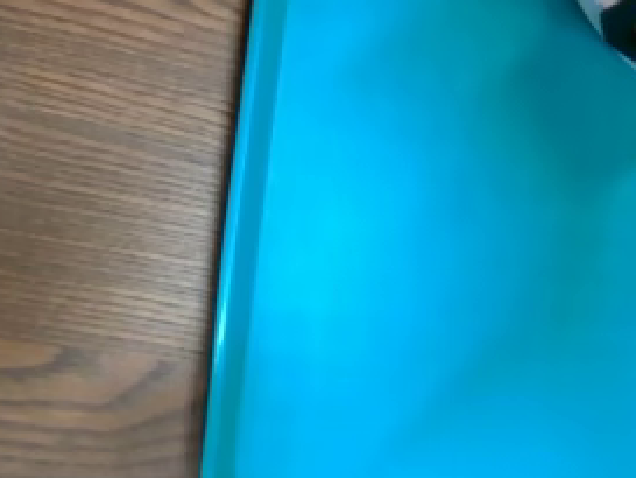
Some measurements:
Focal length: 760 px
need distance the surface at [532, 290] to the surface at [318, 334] about 0.105 meters
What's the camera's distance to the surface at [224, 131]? about 0.318 meters
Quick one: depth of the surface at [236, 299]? about 0.307 meters
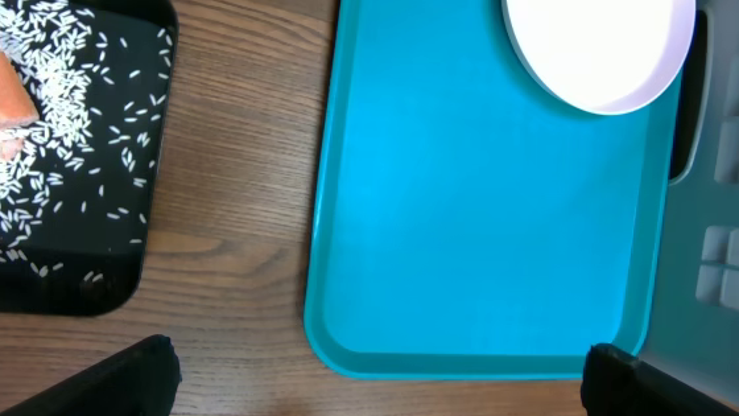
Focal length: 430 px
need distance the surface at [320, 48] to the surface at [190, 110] about 0.096 meters
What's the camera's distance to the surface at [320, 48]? about 0.298 meters
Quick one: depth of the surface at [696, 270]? about 0.345 meters
